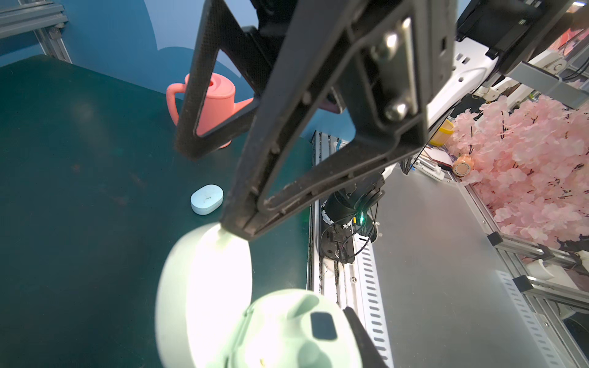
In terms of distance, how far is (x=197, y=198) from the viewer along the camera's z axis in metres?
0.35

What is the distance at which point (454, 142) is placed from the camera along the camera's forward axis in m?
0.79

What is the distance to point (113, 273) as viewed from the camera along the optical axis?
271 mm

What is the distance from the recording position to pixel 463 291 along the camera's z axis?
0.44m

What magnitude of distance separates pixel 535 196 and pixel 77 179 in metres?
1.08

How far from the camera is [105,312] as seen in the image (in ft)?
0.81

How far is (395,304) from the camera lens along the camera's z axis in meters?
0.37

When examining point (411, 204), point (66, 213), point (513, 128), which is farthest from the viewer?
point (513, 128)

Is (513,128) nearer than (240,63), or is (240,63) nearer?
(240,63)

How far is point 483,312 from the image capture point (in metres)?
0.42

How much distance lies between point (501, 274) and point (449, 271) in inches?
6.97

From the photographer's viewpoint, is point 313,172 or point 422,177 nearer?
point 313,172

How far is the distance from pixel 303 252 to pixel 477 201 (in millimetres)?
686

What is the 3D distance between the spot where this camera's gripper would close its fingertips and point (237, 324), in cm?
2.5

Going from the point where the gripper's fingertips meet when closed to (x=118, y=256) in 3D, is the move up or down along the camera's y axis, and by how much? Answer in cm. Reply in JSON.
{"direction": "down", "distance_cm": 2.2}

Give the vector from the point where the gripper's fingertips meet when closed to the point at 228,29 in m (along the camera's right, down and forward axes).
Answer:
(-0.032, -0.132, 0.010)

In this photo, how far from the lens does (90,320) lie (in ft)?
0.78

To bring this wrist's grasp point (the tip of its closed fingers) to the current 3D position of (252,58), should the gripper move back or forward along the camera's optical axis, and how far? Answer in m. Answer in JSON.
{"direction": "forward", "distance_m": 0.021}

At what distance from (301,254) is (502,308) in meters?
0.47

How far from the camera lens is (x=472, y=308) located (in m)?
0.42

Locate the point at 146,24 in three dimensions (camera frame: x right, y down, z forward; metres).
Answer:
(-0.323, -0.370, 0.465)

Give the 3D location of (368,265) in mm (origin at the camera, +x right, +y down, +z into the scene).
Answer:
(152, 120, 402)

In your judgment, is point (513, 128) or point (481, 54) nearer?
point (481, 54)

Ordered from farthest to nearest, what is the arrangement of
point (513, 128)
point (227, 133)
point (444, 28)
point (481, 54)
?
point (513, 128) → point (481, 54) → point (227, 133) → point (444, 28)

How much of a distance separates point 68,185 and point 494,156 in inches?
42.86

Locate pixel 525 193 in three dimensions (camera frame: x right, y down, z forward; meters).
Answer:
(0.701, -0.020, 0.613)
